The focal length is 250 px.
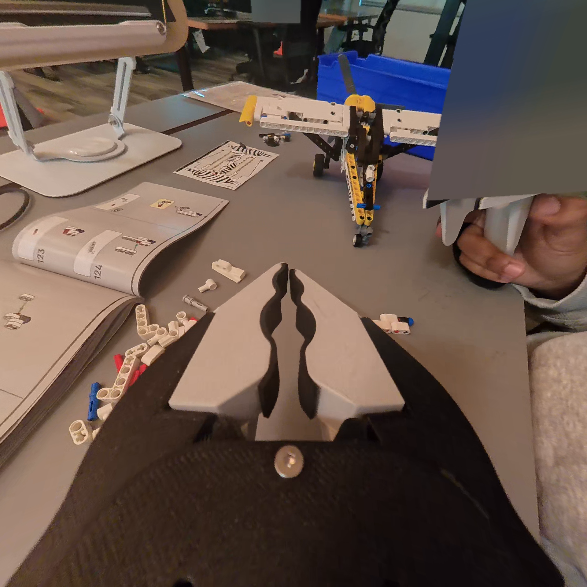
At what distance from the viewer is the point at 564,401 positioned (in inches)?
7.04

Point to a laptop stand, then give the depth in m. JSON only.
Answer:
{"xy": [89, 152], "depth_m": 0.356}

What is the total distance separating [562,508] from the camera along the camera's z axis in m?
0.14

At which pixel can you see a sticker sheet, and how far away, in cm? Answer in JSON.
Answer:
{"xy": [225, 165], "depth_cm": 39.1}

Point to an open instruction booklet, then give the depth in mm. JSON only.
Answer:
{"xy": [79, 254], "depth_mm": 214}

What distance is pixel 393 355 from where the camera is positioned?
0.08 metres

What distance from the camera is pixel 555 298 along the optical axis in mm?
255

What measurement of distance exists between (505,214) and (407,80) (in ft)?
1.12

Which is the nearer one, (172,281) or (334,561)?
(334,561)

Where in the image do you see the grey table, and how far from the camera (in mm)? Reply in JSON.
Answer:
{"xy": [301, 222], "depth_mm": 310}

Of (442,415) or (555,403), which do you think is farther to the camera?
(555,403)

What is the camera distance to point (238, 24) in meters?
1.77

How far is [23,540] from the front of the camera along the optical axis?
123mm

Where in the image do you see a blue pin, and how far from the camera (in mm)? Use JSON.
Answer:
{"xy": [411, 322], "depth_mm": 218}

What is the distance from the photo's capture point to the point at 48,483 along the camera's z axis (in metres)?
0.14

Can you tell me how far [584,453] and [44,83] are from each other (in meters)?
4.60

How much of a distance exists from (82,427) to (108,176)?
0.33m

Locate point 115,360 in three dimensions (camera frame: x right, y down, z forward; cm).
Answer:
(-13.0, 4.9, 18.0)

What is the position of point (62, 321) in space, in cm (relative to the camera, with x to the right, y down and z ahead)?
(-16.6, 2.0, 17.7)

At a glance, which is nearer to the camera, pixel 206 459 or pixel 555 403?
pixel 206 459

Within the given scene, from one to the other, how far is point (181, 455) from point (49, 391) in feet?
0.59

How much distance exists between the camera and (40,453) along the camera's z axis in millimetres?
145

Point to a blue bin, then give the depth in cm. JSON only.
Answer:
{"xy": [381, 76], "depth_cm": 41.3}
